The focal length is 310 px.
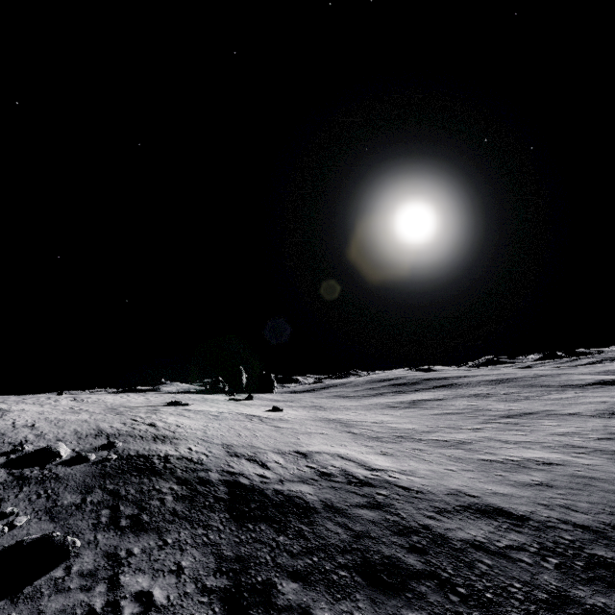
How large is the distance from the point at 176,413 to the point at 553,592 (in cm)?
2934

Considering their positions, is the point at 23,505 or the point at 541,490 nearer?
the point at 23,505

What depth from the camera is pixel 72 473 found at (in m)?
14.9

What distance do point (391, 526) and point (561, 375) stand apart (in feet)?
251

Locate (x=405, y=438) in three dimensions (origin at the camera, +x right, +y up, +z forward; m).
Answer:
(8.06, -10.74, 25.17)

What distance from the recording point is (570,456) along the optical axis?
18.6m

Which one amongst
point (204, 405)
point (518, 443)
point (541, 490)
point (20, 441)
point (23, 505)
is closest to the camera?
point (23, 505)

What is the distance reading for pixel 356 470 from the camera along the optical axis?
57.2ft

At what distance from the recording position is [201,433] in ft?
72.8

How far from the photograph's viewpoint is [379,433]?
88.7 ft

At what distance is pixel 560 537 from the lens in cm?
1082

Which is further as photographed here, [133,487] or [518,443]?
[518,443]

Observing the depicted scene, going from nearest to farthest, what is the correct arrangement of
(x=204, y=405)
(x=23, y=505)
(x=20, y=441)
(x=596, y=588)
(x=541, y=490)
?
(x=596, y=588) → (x=23, y=505) → (x=541, y=490) → (x=20, y=441) → (x=204, y=405)

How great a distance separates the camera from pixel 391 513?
12.7 m

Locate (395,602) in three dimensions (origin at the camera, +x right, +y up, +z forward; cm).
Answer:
(242, -810, 845)

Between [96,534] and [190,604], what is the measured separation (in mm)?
4975

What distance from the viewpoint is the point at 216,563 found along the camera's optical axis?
388 inches

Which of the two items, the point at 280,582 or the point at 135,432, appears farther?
the point at 135,432

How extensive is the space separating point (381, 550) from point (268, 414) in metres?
28.1

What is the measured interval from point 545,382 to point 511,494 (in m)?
55.7

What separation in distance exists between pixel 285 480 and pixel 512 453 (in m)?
15.1

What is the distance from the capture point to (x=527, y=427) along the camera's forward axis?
2712 centimetres

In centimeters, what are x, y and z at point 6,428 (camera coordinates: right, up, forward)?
(-1959, -784, 2000)
